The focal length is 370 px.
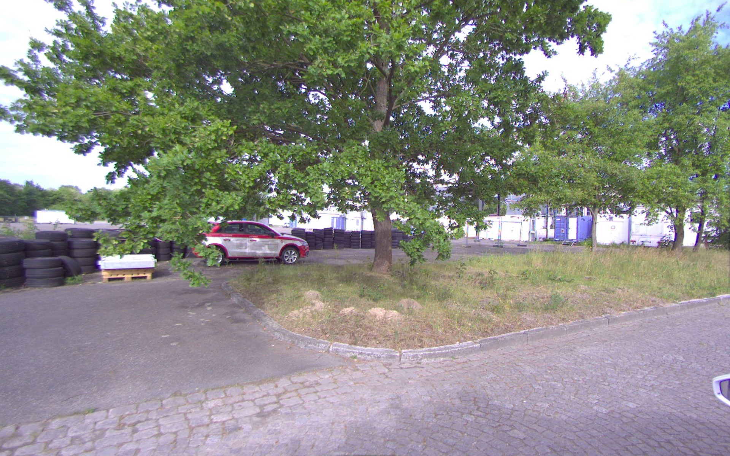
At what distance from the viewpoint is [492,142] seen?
6963mm

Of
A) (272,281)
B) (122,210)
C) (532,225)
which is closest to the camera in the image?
(122,210)

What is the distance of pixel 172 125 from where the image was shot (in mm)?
4348

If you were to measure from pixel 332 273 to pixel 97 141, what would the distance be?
16.1 ft

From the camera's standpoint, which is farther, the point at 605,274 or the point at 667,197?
the point at 667,197

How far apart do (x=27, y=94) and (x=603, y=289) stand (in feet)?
33.3

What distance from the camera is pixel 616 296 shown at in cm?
750

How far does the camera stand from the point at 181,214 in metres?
3.96

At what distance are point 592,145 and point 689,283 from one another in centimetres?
803

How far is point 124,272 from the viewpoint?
9.13 metres

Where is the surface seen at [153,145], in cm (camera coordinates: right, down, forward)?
(-265, -101, 462)

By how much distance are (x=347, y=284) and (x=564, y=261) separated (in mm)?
7265

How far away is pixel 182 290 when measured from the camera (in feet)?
25.2

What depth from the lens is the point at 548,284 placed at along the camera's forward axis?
8.03 m

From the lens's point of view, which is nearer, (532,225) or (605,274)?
(605,274)

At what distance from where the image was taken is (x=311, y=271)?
858 centimetres

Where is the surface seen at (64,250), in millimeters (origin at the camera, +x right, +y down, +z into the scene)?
(-7719, 491, 9516)

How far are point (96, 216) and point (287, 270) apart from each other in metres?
4.46

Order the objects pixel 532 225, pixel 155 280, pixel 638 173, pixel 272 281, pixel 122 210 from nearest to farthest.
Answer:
pixel 122 210 < pixel 272 281 < pixel 155 280 < pixel 638 173 < pixel 532 225

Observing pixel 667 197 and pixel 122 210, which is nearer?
pixel 122 210

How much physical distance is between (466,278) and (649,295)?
3.79 m

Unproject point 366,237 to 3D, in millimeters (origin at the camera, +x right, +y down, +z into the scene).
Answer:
(-76, 374, 22071)

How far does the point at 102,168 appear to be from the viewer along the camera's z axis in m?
5.29
